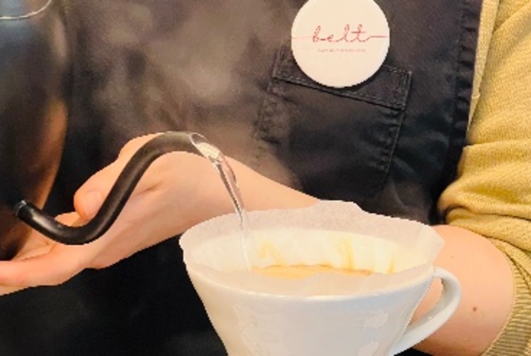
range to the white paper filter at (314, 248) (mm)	709
